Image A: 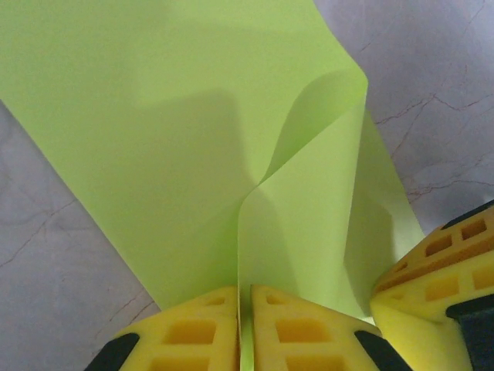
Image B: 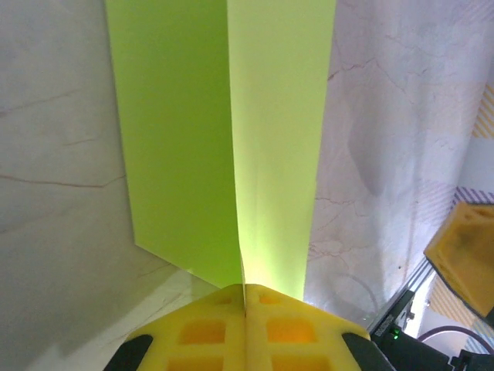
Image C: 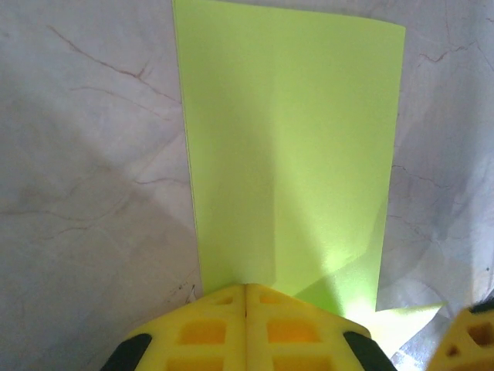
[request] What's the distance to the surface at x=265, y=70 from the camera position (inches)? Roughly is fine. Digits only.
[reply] 3
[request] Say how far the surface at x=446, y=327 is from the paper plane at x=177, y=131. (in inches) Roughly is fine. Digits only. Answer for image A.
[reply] 3
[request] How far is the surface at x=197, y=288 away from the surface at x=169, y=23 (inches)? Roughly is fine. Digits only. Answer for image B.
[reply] 3
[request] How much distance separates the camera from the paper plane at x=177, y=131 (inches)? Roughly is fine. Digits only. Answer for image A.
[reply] 3
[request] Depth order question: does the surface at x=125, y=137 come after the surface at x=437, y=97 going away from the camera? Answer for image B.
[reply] Nope
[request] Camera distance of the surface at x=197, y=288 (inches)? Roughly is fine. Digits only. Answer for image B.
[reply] 4
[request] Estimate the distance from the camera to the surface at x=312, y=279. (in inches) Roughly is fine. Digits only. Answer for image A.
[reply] 4
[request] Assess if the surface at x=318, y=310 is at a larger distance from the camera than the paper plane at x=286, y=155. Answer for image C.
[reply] Nope
